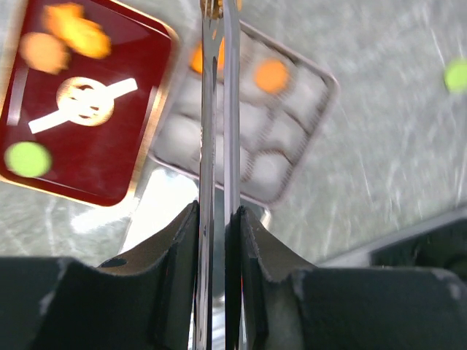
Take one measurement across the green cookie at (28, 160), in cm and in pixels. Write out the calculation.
Physical span: about 4.4 cm
Opposite edges: (28, 141), (28, 177)
Span in pixels = 177 - 141 = 36 px
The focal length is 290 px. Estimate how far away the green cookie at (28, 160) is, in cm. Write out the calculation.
Depth = focal length * physical span / span in pixels = 290 * 4.4 / 36 = 35.4 cm
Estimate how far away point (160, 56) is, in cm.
34.8
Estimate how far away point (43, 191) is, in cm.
35.0
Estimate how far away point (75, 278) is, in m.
0.037
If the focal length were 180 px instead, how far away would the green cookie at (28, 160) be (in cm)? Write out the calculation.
Depth = focal length * physical span / span in pixels = 180 * 4.4 / 36 = 22.0 cm
